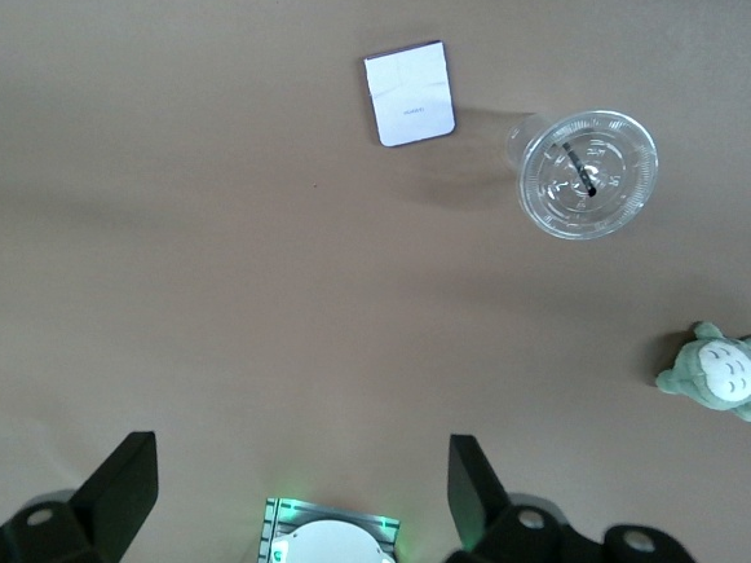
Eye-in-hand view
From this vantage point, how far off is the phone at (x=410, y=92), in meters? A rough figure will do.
0.48 m or so.
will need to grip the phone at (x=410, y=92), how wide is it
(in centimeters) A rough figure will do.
8 cm
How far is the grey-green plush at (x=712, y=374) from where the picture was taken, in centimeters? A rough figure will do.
It's about 52 cm away.
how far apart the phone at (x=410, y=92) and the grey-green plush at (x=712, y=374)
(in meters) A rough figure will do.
About 0.43 m apart.
